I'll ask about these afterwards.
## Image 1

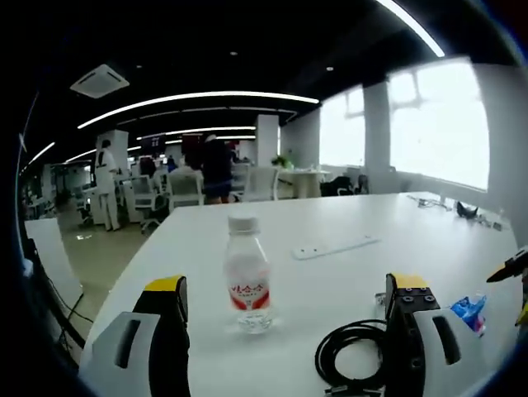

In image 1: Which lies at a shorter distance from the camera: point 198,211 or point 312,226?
Point 312,226.
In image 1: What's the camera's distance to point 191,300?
Approximately 0.25m.
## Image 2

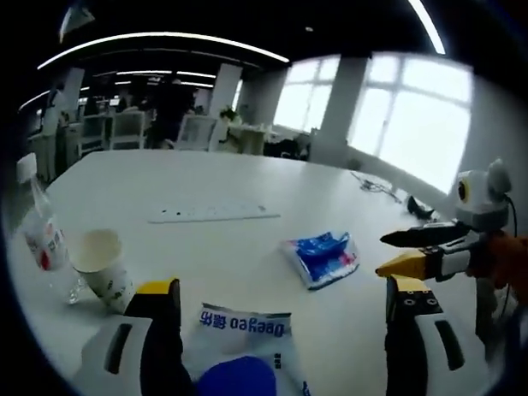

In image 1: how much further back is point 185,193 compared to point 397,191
Approximately 0.60m.
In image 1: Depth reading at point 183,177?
Approximately 1.99m.
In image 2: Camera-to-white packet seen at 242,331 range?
Approximately 0.15m.
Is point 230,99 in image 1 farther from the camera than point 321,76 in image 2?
Yes.
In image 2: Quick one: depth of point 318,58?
Approximately 2.84m.
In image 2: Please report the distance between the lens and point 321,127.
Approximately 2.87m.
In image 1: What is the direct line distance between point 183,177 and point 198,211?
Approximately 1.54m.
